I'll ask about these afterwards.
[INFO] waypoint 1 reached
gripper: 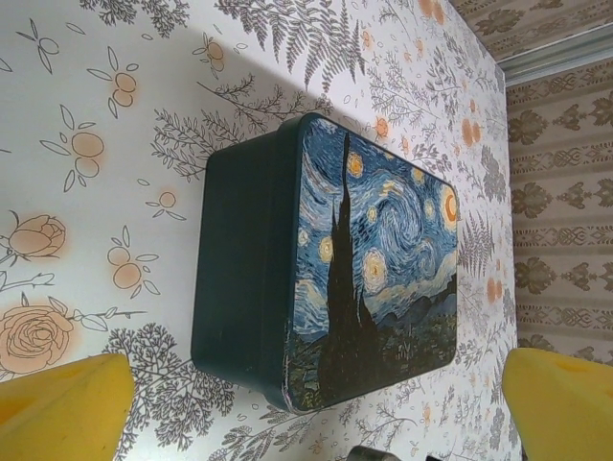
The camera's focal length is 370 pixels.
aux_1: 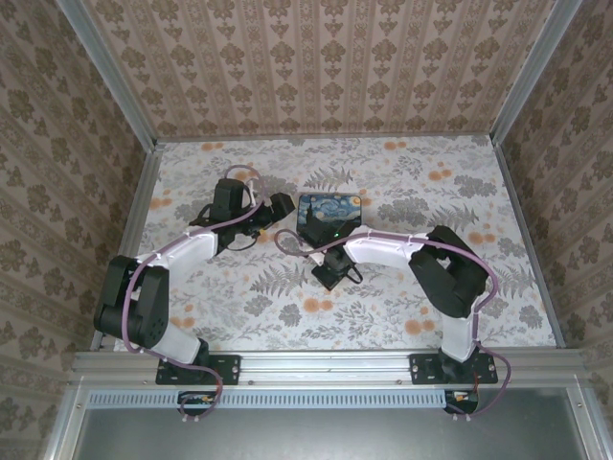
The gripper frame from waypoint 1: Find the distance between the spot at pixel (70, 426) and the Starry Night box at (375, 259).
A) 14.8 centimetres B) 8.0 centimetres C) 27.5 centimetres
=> A) 14.8 centimetres
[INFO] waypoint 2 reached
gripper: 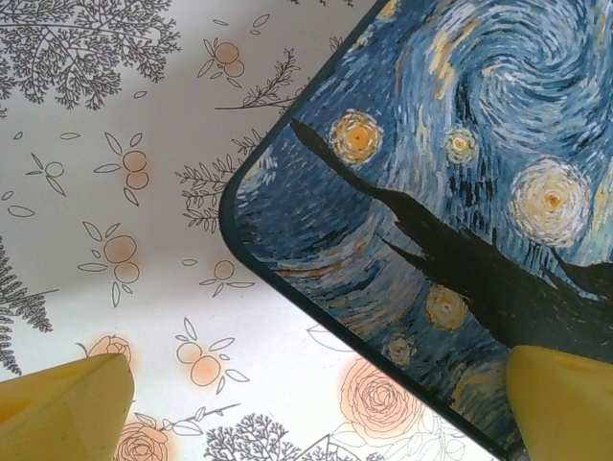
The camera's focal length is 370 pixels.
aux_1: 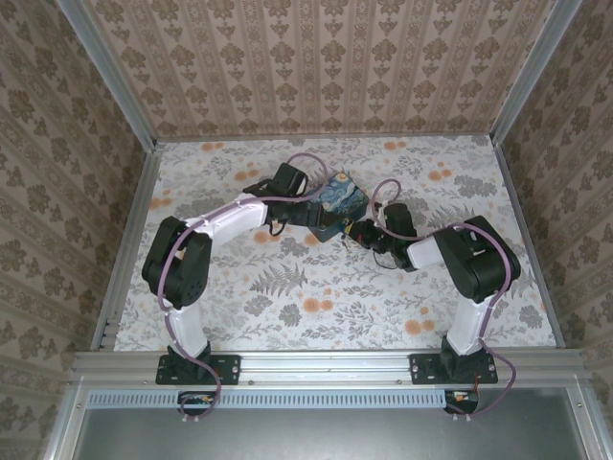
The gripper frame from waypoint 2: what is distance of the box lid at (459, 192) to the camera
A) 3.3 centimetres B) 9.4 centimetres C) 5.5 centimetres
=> B) 9.4 centimetres
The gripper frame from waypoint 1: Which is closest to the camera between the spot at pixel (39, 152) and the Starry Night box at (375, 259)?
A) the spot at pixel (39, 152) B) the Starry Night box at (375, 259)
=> A) the spot at pixel (39, 152)
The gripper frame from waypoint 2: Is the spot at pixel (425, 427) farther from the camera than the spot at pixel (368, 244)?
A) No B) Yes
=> B) Yes
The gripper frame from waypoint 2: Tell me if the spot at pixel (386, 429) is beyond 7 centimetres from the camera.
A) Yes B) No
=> A) Yes
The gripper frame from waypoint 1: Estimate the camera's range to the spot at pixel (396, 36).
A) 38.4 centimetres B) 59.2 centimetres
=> A) 38.4 centimetres
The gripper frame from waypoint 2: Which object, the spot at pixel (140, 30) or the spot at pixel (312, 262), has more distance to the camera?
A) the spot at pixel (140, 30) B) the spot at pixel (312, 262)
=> A) the spot at pixel (140, 30)
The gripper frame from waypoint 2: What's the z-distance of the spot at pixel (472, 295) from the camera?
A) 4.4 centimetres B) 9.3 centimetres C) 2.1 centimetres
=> B) 9.3 centimetres
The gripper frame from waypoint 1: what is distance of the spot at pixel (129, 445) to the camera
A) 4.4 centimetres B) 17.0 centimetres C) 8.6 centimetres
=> B) 17.0 centimetres
